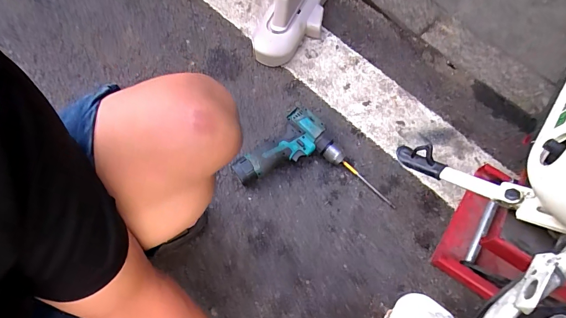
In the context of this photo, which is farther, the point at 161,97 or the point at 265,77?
the point at 265,77

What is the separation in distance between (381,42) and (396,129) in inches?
9.42

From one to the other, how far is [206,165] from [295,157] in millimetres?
391

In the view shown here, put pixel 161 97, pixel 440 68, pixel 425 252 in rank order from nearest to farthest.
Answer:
pixel 161 97 < pixel 425 252 < pixel 440 68

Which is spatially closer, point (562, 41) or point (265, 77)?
point (265, 77)

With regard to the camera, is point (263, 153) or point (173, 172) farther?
point (263, 153)

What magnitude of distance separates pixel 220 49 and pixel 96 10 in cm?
32.1

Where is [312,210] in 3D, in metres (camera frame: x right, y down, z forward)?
(0.059, 0.103, 0.670)

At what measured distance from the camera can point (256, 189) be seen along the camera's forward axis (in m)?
0.681

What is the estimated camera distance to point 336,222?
662 mm

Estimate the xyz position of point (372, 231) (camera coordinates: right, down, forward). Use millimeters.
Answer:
(175, 141, 656)

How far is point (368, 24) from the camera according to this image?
33.91 inches

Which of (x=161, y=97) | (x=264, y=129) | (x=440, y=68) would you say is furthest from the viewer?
(x=440, y=68)

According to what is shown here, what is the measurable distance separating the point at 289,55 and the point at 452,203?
47.3cm

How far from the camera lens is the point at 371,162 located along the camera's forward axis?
2.295 feet

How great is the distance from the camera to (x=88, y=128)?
0.293m

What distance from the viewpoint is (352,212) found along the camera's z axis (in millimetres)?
669

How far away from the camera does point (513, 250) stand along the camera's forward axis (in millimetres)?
454

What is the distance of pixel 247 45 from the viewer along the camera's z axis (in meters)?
0.791

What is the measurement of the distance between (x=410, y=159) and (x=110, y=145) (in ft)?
1.515

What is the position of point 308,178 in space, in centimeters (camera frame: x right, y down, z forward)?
(5.2, 4.0, 69.2)

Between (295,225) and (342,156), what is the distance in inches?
6.55

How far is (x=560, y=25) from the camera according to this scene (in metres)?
0.868
